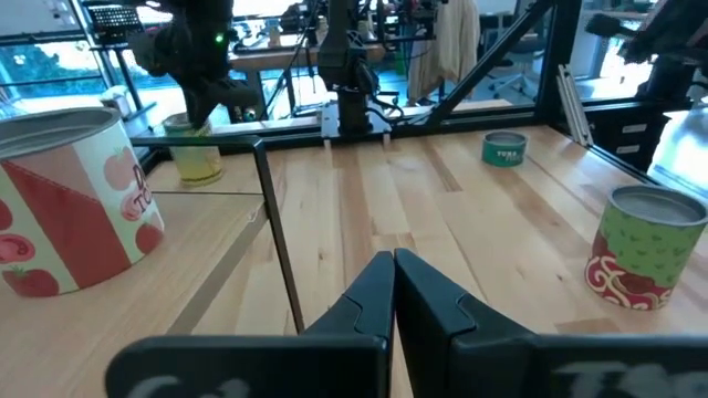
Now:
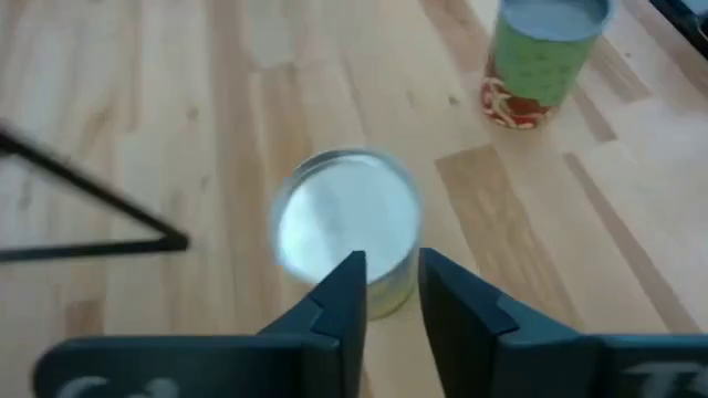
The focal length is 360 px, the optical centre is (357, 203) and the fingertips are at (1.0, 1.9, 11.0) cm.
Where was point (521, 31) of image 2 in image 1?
[636, 216]
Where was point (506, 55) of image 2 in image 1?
[620, 236]
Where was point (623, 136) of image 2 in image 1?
out of view
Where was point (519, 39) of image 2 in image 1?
[634, 222]
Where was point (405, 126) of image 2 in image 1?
[519, 292]
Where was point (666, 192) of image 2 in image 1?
out of view
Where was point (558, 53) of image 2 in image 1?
[671, 236]
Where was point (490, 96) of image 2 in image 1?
[601, 274]
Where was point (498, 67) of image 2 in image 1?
[609, 247]
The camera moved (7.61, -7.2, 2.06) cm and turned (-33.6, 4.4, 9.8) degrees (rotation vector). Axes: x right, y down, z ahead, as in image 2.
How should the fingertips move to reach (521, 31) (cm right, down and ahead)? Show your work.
In image 1: (636, 216)
Lens distortion: small
Corrected for the turn = (636, 216) rotated by (33.6, -4.4, -9.8) degrees = (625, -69)
Disparity in x = 625 - 521 = 104 px
Pixels from centre = 625 - 357 = 268 px
Depth = (focal length * move right - pixels from centre * move ahead) / disparity = (360 * 7.61 - 268 * 2.06) / 104 = (2739.6 - 552.08) / 104 = 2187.52 / 104 = 21.0 cm
Right of the camera = (x - centre x) * depth / focal length = (521 - 357) * 21.0 / 360 = 9.6 cm
Down from the camera = (y - centre y) * depth / focal length = (31 - 203) * 21.0 / 360 = -10.0 cm
Offset = (right, down, depth) - fingertips = (9.6, -10.0, 21.0) - (1.0, 1.9, 11.0) = (8.6, -11.9, 10.0) cm
Between the fingers? no
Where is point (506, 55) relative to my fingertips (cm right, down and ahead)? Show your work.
In image 1: (620, 236)
Lens distortion: small
Corrected for the turn = (620, 236) rotated by (33.6, -4.4, -9.8) degrees = (601, -38)
Disparity in x = 601 - 506 = 95 px
Pixels from centre = 601 - 357 = 244 px
Depth = (focal length * move right - pixels from centre * move ahead) / disparity = (360 * 7.61 - 244 * 2.06) / 95 = (2739.6 - 502.64) / 95 = 2236.96 / 95 = 23.5 cm
Right of the camera = (x - centre x) * depth / focal length = (506 - 357) * 23.5 / 360 = 9.7 cm
Down from the camera = (y - centre y) * depth / focal length = (55 - 203) * 23.5 / 360 = -9.7 cm
Offset = (right, down, depth) - fingertips = (9.7, -9.7, 23.5) - (1.0, 1.9, 11.0) = (8.7, -11.6, 12.5) cm
Between the fingers? no
